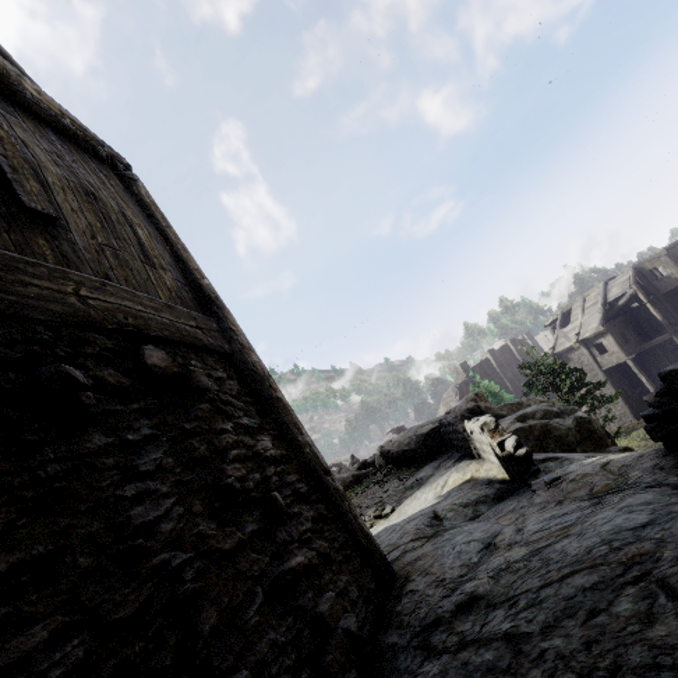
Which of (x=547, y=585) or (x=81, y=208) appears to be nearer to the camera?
(x=547, y=585)

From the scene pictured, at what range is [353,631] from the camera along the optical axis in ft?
9.36

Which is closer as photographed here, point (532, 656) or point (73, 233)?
point (532, 656)

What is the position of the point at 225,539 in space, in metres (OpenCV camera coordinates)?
(-0.64, 1.12, 2.46)

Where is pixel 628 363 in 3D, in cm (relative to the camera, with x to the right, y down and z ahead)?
(2188, 187, 3495)

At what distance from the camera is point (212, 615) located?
2031 millimetres

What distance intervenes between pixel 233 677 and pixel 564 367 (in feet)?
88.9

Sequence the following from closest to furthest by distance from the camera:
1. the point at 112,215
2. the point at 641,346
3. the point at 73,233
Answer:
the point at 73,233, the point at 112,215, the point at 641,346

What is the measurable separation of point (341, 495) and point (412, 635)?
4.54 feet

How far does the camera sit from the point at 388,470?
1352cm

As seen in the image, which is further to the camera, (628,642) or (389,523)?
(389,523)

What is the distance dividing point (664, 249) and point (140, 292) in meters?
42.2

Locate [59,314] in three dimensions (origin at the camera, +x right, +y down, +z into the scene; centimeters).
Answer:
(-151, -13, 234)

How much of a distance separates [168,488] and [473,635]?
74.1 inches

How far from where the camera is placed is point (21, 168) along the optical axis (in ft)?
8.99

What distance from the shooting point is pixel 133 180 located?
4758 millimetres

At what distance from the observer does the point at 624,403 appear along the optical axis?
35644 mm

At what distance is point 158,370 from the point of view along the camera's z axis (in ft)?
9.11

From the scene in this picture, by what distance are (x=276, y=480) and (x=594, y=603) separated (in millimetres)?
2118

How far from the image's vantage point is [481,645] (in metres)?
2.38

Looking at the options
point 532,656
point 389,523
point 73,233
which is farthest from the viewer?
point 389,523

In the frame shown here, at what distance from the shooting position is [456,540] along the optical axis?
409 cm

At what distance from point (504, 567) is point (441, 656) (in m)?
0.84
